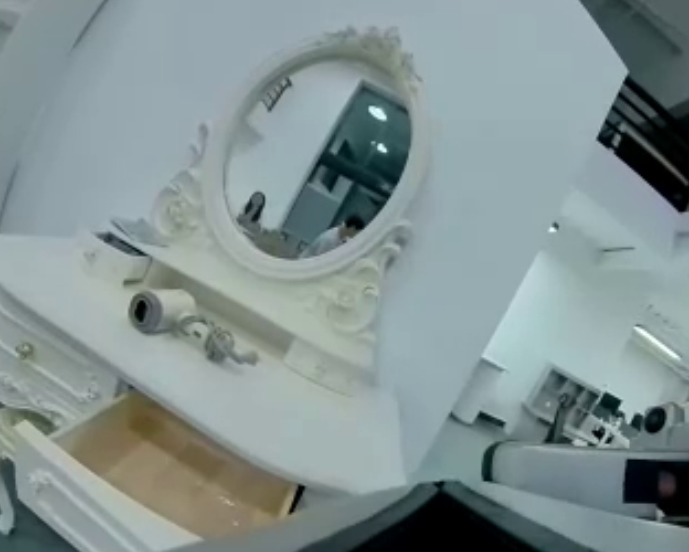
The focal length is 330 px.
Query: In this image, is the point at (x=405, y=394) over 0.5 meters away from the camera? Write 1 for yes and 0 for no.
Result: 1
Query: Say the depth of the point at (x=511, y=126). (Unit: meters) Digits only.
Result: 0.814
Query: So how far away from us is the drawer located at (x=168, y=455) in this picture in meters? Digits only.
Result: 0.518
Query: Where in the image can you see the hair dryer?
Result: (x=155, y=312)
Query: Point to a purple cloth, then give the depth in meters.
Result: no purple cloth visible
